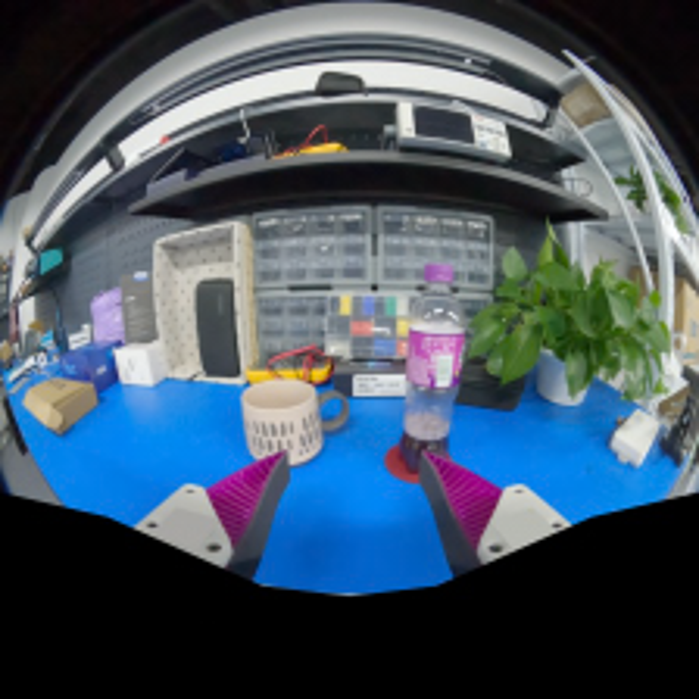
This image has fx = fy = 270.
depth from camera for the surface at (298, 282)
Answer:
Approximately 591 millimetres.
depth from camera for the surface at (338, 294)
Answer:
Approximately 553 millimetres.
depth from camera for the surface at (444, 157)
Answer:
Approximately 373 millimetres.
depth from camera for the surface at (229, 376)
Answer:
Approximately 573 millimetres.
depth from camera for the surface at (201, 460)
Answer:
Approximately 310 millimetres.
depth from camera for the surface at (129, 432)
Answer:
Approximately 339 millimetres.
